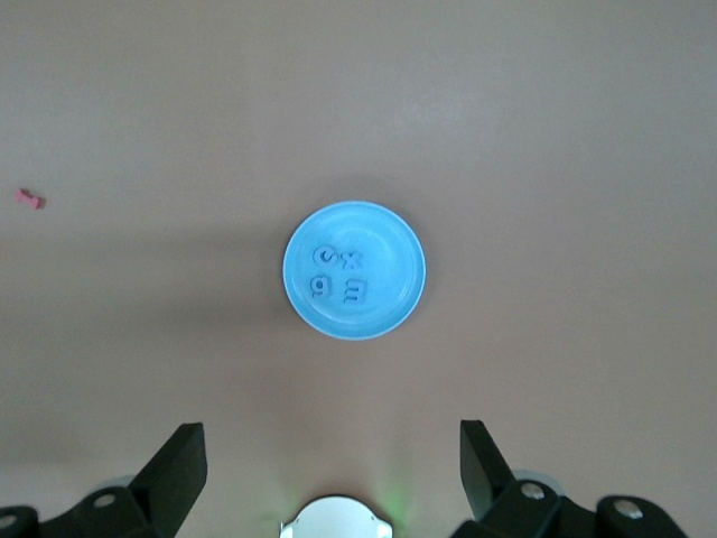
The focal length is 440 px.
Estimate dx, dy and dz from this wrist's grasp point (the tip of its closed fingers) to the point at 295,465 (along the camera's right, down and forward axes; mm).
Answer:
(-97, 259, 543)

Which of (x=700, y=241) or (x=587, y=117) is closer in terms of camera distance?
(x=587, y=117)

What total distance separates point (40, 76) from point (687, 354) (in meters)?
1.005

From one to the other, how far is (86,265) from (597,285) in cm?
74.6

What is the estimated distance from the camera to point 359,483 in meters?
0.716

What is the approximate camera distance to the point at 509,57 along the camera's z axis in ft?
1.838

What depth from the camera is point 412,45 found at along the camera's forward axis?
0.555 meters

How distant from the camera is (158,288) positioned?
2.069 feet

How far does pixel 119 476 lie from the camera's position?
70.8 centimetres

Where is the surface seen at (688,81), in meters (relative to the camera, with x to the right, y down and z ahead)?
(0.433, -0.251, 0.569)

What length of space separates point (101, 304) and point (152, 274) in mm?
94

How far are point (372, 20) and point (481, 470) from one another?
0.569 m

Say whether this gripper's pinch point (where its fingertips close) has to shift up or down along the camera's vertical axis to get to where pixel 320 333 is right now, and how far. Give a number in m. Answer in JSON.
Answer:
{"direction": "down", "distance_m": 0.034}

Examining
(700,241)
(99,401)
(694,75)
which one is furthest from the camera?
(99,401)

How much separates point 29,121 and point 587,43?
2.434 ft

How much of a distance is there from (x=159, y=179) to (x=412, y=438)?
0.545 metres

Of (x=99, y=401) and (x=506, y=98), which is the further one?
(x=99, y=401)

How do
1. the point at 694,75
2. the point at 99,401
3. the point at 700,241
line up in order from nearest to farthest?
the point at 694,75 < the point at 700,241 < the point at 99,401

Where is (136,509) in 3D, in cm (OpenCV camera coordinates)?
(-5.3, 5.6, 10.1)

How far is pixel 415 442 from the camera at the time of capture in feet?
2.291

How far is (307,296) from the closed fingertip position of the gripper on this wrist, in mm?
466

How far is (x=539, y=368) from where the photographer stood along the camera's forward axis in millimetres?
669

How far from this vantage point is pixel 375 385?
0.672 meters

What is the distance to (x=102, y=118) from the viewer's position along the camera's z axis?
572 mm

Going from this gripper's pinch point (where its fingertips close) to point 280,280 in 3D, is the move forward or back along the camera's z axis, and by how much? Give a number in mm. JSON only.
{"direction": "forward", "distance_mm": 466}

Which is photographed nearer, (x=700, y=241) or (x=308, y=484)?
(x=700, y=241)

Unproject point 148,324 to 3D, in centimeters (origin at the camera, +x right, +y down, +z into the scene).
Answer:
(-31.7, 8.0, 64.4)
